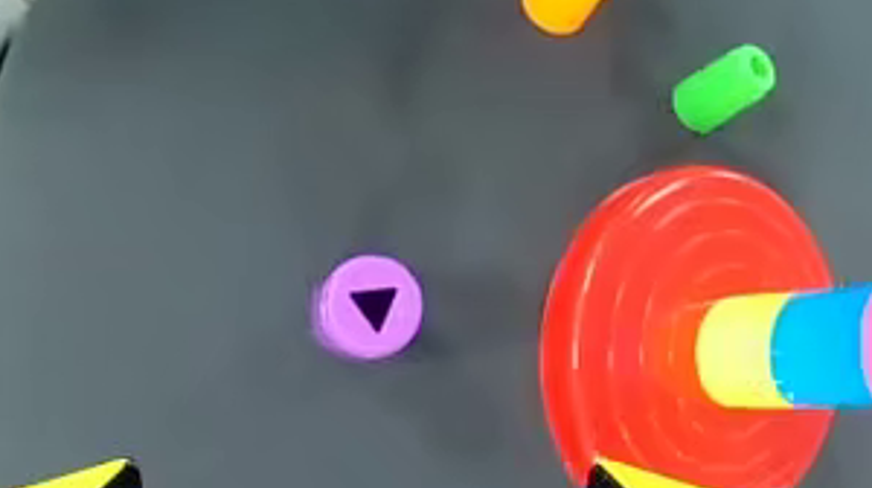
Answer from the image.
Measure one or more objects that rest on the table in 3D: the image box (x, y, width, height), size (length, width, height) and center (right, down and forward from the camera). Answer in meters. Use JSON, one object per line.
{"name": "green cylinder", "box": [671, 44, 105, 90], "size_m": [0.032, 0.026, 0.053], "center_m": [0.136, -0.072, 0.267]}

